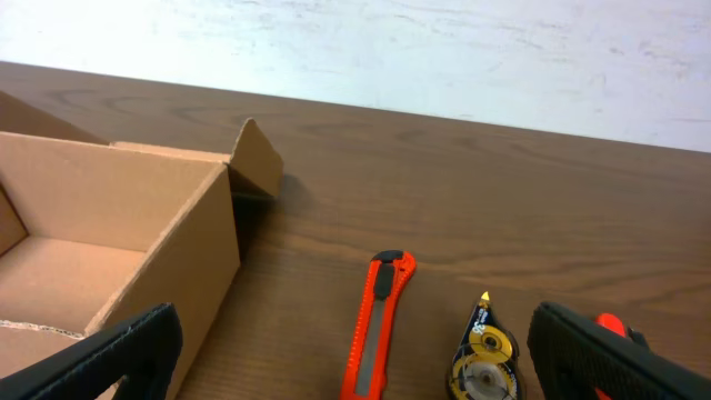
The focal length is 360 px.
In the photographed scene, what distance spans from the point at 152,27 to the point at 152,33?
10mm

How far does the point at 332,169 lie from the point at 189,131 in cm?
20.3

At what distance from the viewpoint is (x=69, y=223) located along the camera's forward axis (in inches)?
11.49

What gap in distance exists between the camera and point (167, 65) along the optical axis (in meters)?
0.585

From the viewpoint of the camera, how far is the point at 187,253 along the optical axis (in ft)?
0.663

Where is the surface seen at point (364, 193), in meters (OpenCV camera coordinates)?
(0.014, -0.005, 0.394)

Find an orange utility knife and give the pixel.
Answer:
(377, 327)

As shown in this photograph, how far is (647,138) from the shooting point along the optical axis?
0.531 m

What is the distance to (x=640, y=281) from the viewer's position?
0.320m

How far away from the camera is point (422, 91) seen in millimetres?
541

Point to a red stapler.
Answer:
[613,327]

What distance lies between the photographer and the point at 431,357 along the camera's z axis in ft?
0.810

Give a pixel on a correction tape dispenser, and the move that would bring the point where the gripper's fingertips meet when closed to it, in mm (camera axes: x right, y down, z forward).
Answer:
(483,355), offset (87, 69, 143)

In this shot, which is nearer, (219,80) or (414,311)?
(414,311)

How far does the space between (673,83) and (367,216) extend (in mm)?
467

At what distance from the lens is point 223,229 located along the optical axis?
0.253 meters

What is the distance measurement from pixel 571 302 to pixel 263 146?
0.285 meters

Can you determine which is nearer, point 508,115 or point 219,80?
point 508,115

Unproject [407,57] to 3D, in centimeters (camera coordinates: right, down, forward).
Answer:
(7.9, -20.2, 51.5)

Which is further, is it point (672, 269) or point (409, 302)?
point (672, 269)
